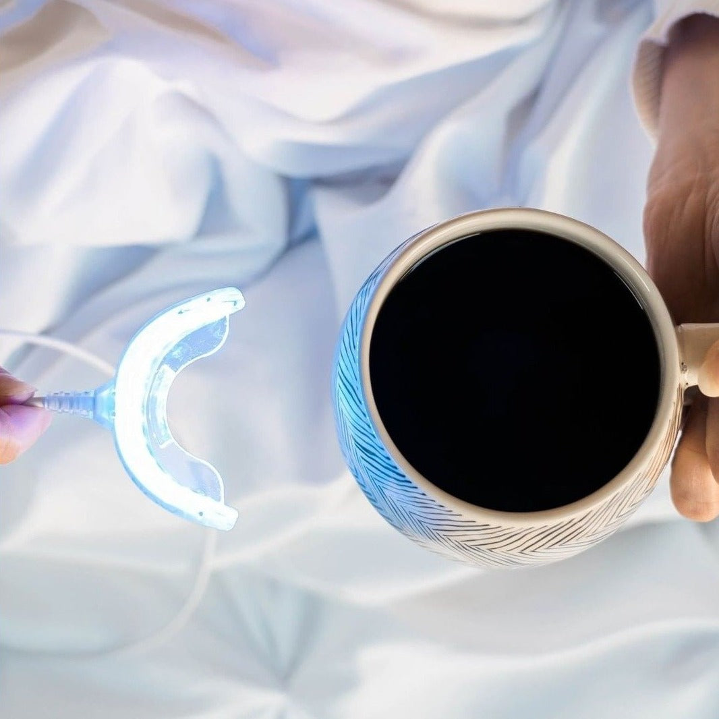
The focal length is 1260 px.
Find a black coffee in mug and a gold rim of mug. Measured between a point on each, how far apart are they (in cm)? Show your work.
Black coffee in mug: at (514, 369), depth ≈ 32.2 cm
Gold rim of mug: at (603, 252), depth ≈ 31.7 cm
Offset in the image plane ≈ 3.7 cm
Depth offset = 32.2 - 31.7 = 0.5 cm
Total distance = √(offset in the image plane² + depth offset²) = √(3.7² + 0.5²) = 3.7 cm
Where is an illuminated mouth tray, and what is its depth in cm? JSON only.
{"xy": [149, 405], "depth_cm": 37.5}
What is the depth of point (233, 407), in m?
0.472
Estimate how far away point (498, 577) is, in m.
0.489
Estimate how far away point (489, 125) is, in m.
0.476
